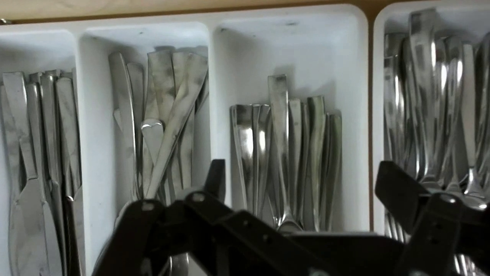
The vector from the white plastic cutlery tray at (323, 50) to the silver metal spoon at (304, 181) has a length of 121 mm.
